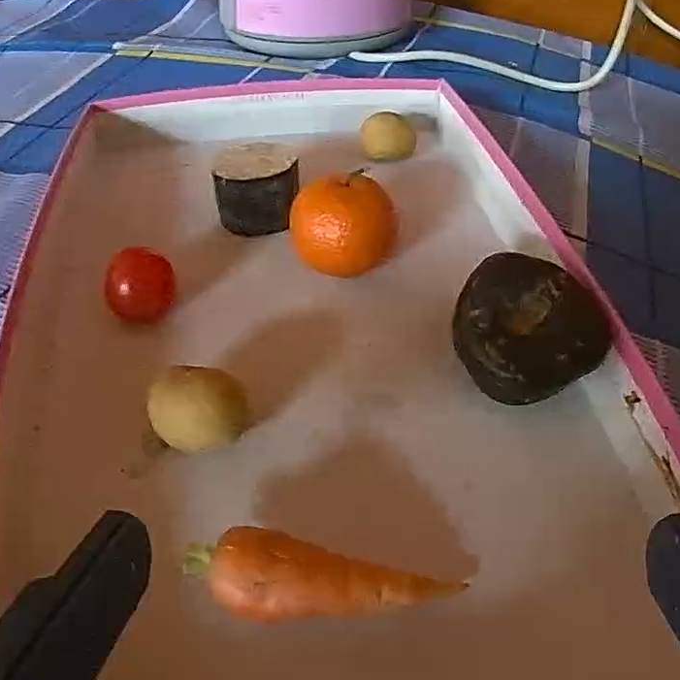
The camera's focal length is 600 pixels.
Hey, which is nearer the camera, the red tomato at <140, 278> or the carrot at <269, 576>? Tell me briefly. the carrot
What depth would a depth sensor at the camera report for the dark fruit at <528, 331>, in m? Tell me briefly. 0.174 m, roughly.
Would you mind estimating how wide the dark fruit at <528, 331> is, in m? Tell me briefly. The dark fruit at <528, 331>: about 0.045 m.
